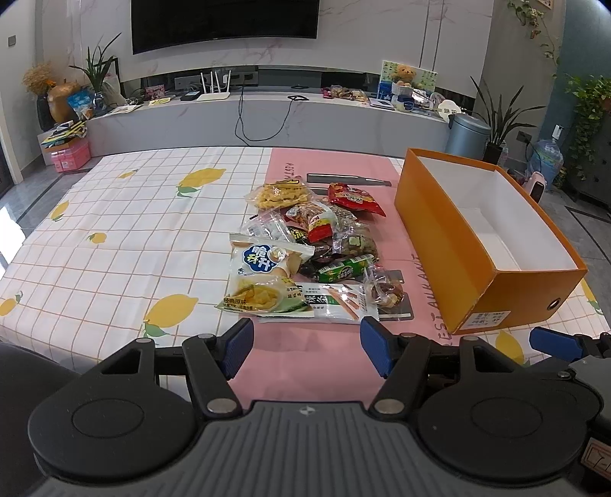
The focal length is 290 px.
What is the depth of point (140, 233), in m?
0.416
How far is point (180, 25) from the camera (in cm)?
117.1
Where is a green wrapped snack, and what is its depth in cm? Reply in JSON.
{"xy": [346, 270], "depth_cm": 35.9}
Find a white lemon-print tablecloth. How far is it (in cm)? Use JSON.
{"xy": [115, 237], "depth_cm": 40.3}
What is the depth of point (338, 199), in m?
0.439
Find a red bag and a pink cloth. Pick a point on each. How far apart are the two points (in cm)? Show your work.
Red bag: pixel (353, 199), depth: about 44.6 cm
Pink cloth: pixel (298, 359), depth: about 28.8 cm
Difference across the image: about 21.5 cm
Depth difference = 44.6 - 28.8 = 15.8 cm
Total distance = sqrt(difference across the image^2 + depth difference^2) = sqrt(21.5^2 + 15.8^2) = 26.7 cm
